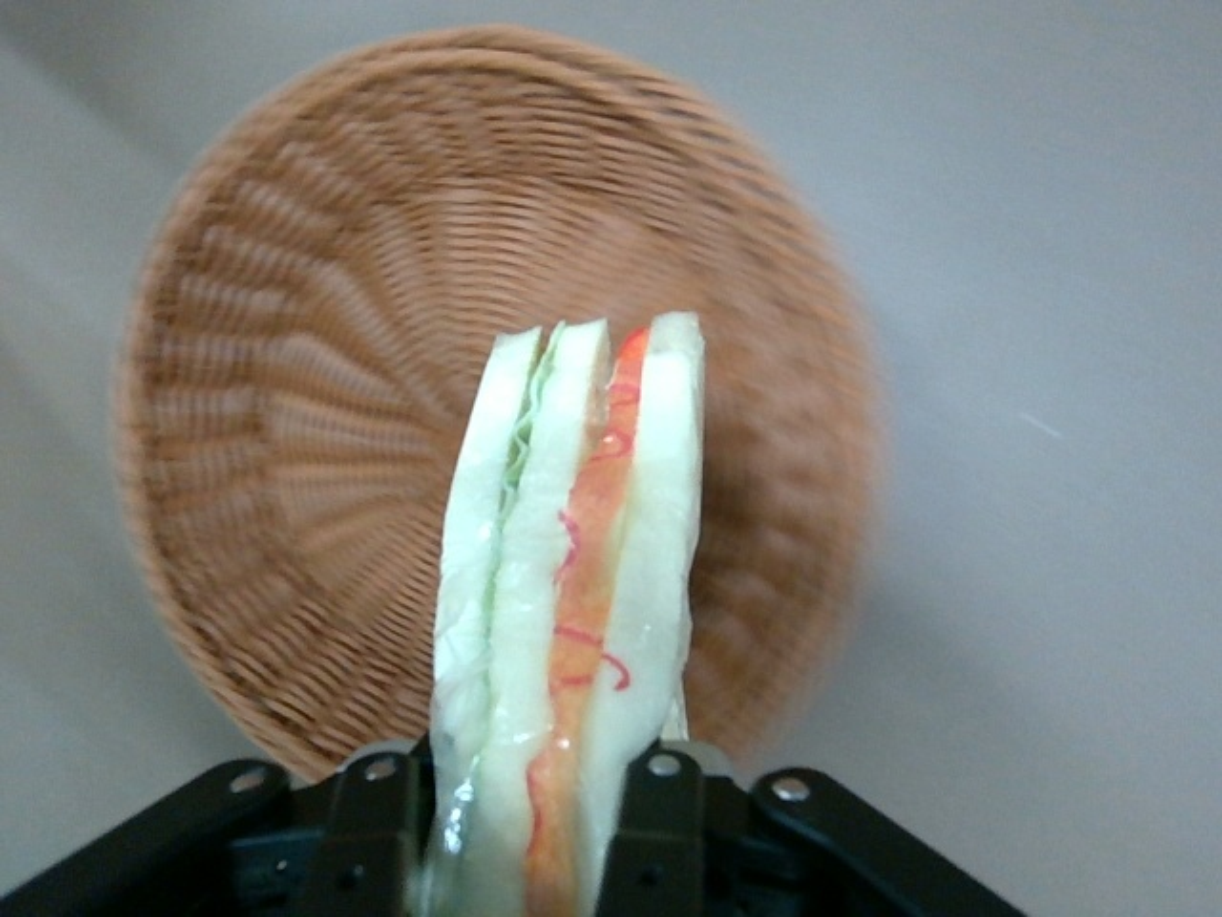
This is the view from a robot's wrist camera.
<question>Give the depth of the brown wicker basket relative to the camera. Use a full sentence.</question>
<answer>From the viewpoint of this photo, the brown wicker basket is 31.9 centimeters away.</answer>
